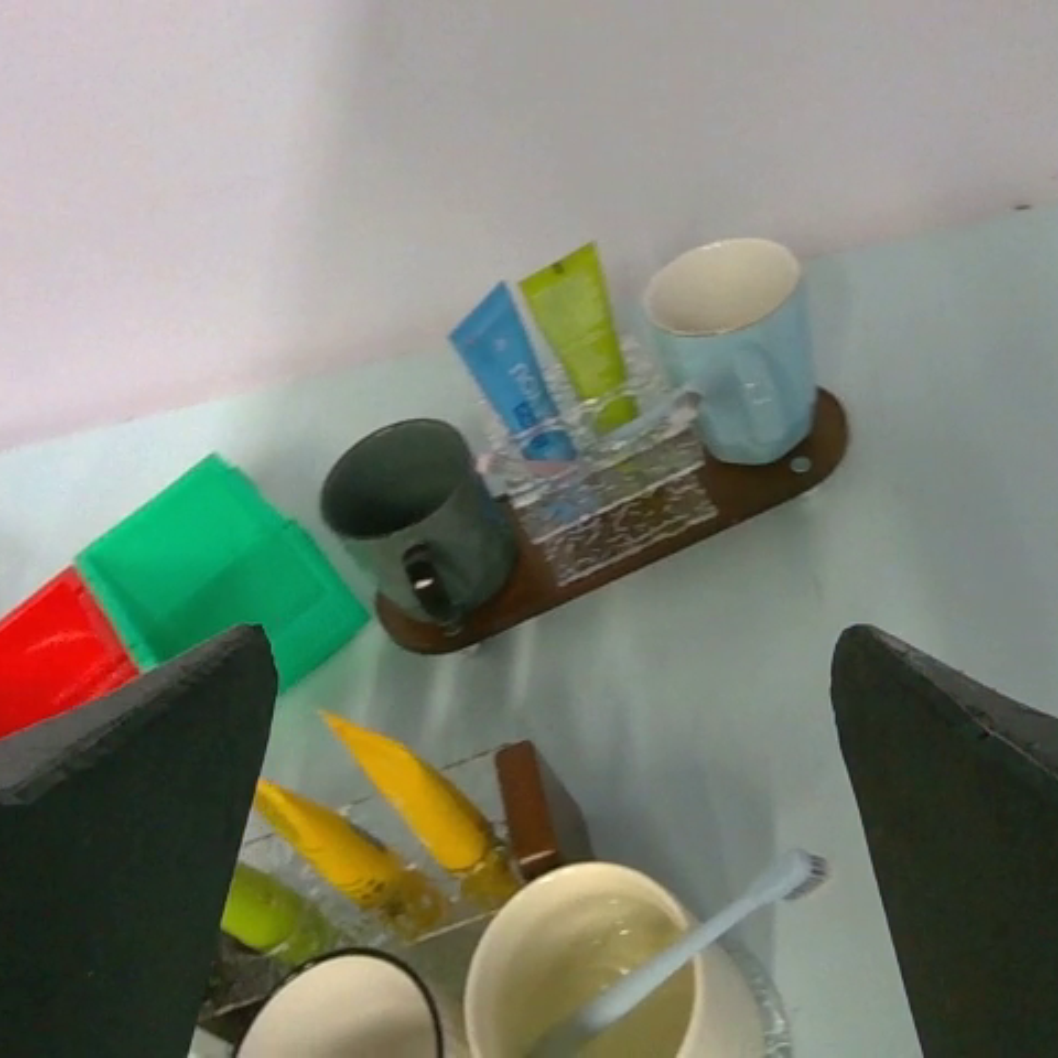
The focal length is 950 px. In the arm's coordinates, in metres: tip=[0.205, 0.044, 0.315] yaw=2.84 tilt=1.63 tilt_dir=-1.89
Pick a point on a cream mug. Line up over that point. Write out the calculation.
Cream mug: at (510, 937)
Spot straight below the gripper: below the image
Offset right in the image ~ -0.105 m
Offset up in the image ~ 0.043 m
Image right, in the arm's axes = (cos(yaw), sin(yaw)) = (cos(2.84), sin(2.84)) = (-0.955, 0.297)
Image up, in the arm's axes = (-sin(yaw), cos(yaw)) = (-0.297, -0.955)
Move = offset right * image right + offset up * image up = -0.105 * (-0.955, 0.297) + 0.043 * (-0.297, -0.955) = (0.088, -0.072) m
Target = tip + move = (0.205, 0.044) + (0.088, -0.072) = (0.293, -0.028) m
Distance to move = sqrt(0.088**2 + (-0.072)**2) = 0.114 m
Lined up to begin with (within 0.02 m)? 0.114 >= 0.02, so no
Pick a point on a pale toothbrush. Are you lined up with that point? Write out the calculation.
Pale toothbrush: at (657, 964)
Spot straight below the gripper: below the image
Offset right in the image ~ -0.048 m
Offset up in the image ~ 0.025 m
Image right, in the arm's axes = (cos(yaw), sin(yaw)) = (cos(2.84), sin(2.84)) = (-0.955, 0.297)
Image up, in the arm's axes = (-sin(yaw), cos(yaw)) = (-0.297, -0.955)
Move = offset right * image right + offset up * image up = -0.048 * (-0.955, 0.297) + 0.025 * (-0.297, -0.955) = (0.038, -0.038) m
Target = tip + move = (0.205, 0.044) + (0.038, -0.038) = (0.243, 0.006) m
Distance to move = sqrt(0.038**2 + (-0.038)**2) = 0.054 m
Lined up (within 0.02 m)? 0.054 >= 0.02, so no
